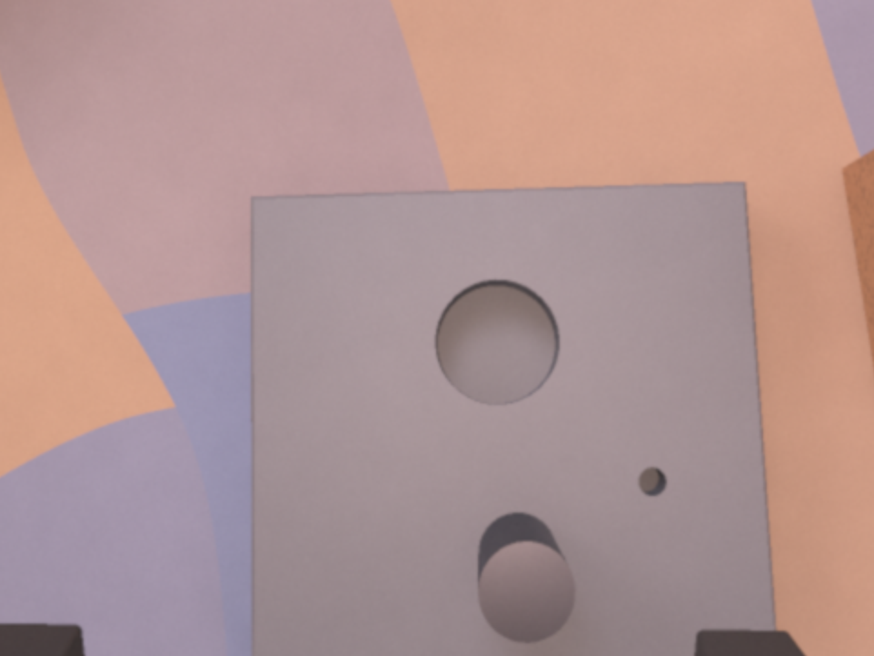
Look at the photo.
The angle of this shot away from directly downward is 4°.
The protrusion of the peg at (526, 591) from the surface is 3.0 centimetres.
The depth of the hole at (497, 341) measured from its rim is 1.0 centimetres.
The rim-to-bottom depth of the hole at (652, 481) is 0.7 centimetres.
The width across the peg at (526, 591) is 1.1 centimetres.
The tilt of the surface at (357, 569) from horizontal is 0°.
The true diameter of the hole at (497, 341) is 1.8 centimetres.
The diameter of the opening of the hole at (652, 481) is 0.4 centimetres.
